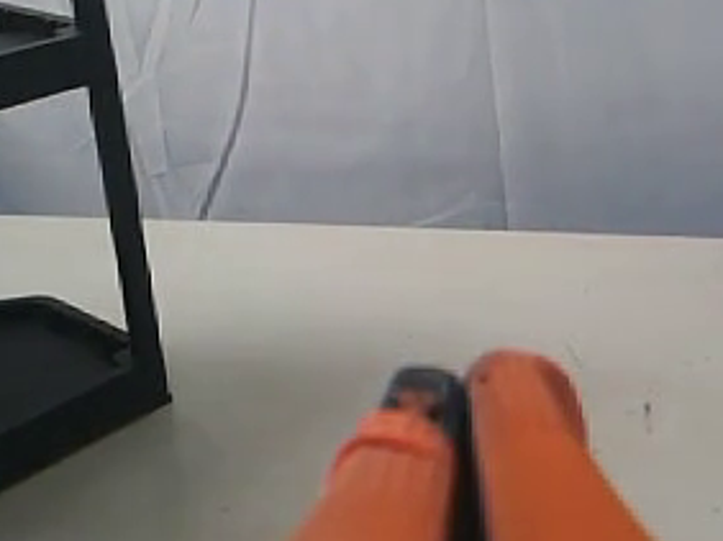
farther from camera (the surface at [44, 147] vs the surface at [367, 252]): surface at [44, 147]
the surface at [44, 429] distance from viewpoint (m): 0.556
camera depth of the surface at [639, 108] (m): 0.691
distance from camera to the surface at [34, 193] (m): 0.863
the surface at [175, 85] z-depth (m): 0.787
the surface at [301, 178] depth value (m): 0.784
